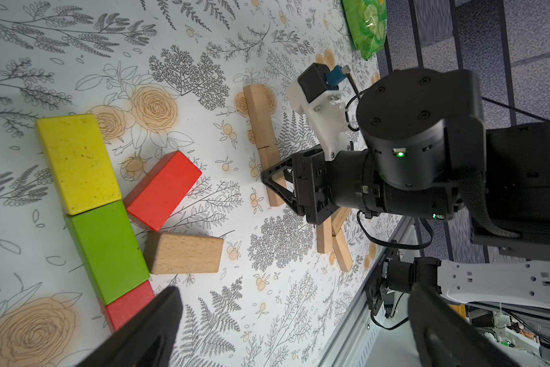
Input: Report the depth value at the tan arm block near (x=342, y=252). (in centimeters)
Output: 41.5 cm
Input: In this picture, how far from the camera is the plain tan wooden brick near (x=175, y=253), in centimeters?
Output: 19.3 cm
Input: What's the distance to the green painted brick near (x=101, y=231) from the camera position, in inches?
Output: 6.2 in
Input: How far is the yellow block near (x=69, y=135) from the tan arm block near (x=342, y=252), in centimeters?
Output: 38.9 cm
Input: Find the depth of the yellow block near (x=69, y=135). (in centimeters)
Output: 15.1 cm
